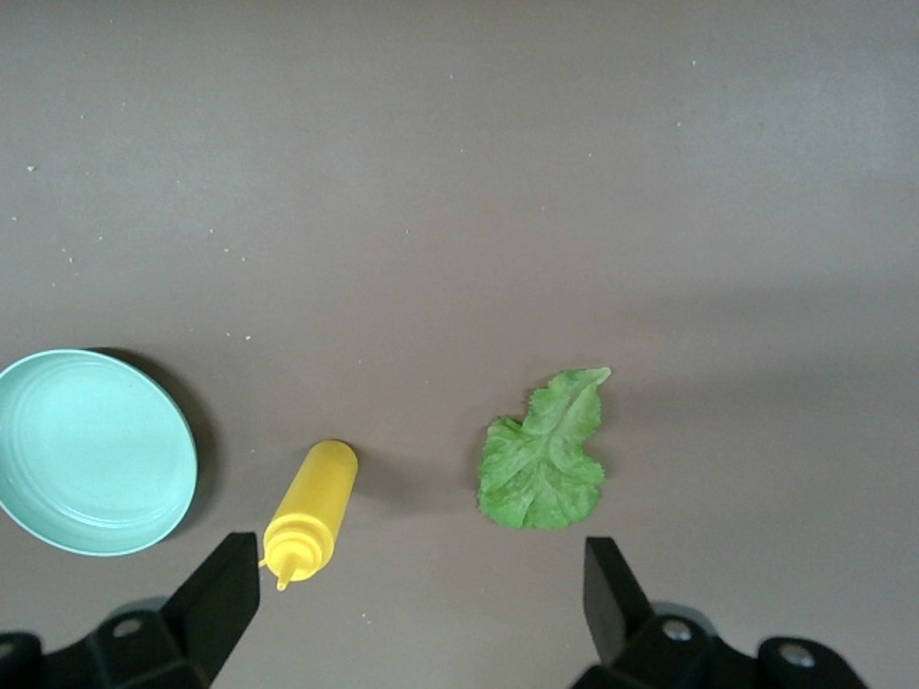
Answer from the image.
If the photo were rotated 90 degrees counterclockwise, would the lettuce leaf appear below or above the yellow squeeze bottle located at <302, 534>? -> Above.
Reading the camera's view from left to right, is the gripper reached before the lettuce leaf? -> Yes.
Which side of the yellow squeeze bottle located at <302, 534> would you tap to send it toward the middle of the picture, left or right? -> Left.
